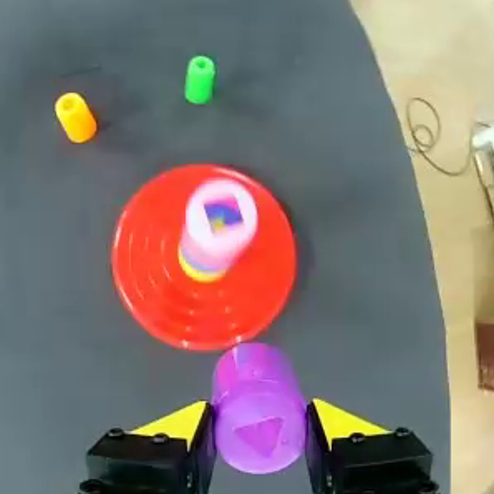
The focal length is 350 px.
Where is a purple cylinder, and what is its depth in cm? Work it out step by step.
Pixel: (261, 406)
Edges: (216, 408), (304, 408)
Size in the image = 304 - 216 = 88 px
True size ~ 3.0 cm
Distance from the camera = focal length * true size / size in the image = 350 * 3.0 / 88 = 11.9 cm
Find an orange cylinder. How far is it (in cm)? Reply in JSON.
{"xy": [72, 111], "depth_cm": 25.4}
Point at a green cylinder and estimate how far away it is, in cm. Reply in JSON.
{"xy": [201, 67], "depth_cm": 29.1}
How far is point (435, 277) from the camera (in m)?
0.388
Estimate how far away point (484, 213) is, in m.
1.386
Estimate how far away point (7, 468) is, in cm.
26.5
